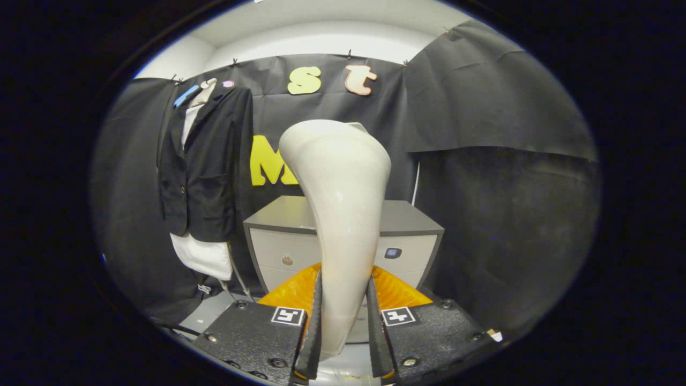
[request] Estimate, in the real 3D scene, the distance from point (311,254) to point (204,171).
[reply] My estimate is 426 millimeters.
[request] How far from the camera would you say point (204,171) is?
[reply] It's roughly 382 millimeters from the lens.
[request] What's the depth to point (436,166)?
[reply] 725 millimeters.
